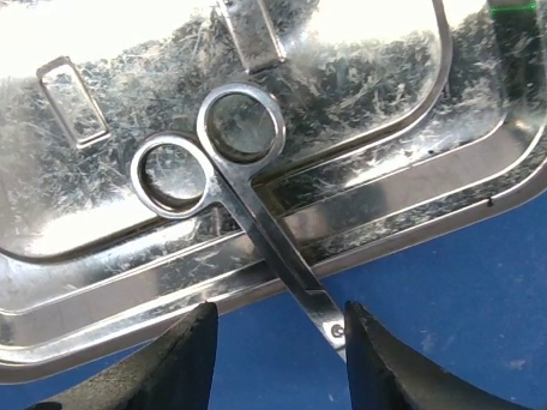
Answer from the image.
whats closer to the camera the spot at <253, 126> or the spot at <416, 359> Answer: I'd say the spot at <416, 359>.
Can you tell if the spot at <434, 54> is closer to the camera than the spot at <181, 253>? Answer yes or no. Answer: Yes.
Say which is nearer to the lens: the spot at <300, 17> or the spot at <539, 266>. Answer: The spot at <300, 17>.
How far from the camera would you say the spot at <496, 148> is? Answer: 0.152 m or so.
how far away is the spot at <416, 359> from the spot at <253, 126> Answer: About 0.090 m.
